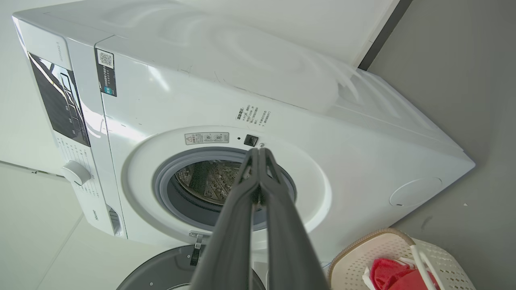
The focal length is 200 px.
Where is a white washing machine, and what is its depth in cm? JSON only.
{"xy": [176, 89], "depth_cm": 28.9}
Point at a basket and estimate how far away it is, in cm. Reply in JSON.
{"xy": [385, 244], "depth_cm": 46.3}
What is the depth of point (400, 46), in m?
0.72
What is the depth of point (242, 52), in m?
0.43
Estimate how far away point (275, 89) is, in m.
0.33
